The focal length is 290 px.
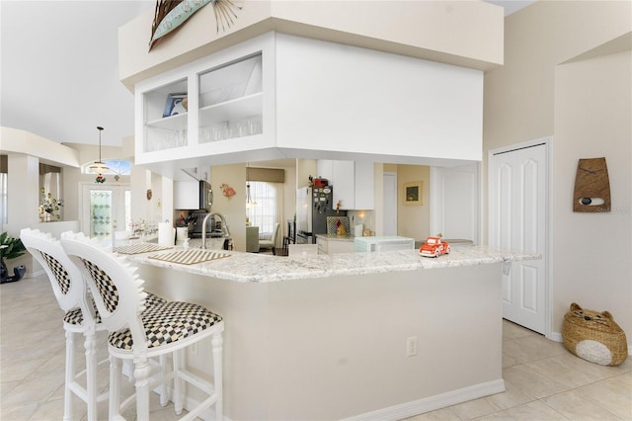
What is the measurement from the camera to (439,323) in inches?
74.5

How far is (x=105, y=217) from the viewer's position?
8047 mm

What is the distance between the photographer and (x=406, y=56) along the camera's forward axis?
185 centimetres

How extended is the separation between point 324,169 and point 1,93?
18.5 ft

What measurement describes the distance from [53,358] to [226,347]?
6.94 ft

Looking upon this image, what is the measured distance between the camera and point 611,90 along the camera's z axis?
8.64 ft

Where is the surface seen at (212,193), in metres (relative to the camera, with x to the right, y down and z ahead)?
(-2.01, -0.34, 5.74)

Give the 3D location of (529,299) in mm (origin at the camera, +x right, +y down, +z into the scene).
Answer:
(2306, 964, 3174)

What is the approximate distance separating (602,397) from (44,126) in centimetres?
940

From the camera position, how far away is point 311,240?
17.2ft

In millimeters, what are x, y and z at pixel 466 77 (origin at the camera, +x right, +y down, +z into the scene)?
(1015, -895, 1982)

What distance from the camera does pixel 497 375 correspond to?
2.05 meters

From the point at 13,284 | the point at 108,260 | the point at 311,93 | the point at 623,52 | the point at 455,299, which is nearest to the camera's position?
the point at 108,260

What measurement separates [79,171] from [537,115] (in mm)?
9470

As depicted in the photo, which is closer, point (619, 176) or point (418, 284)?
point (418, 284)

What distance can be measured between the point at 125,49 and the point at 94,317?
1789 mm

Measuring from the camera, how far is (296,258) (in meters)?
1.67

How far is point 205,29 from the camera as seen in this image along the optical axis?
1714 mm

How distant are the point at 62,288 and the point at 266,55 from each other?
1.71 m

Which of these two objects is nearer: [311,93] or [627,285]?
[311,93]

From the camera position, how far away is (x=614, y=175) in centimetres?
262

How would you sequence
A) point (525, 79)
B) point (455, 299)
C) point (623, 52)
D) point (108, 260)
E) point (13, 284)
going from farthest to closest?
point (13, 284), point (525, 79), point (623, 52), point (455, 299), point (108, 260)

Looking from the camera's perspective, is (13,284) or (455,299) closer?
(455,299)
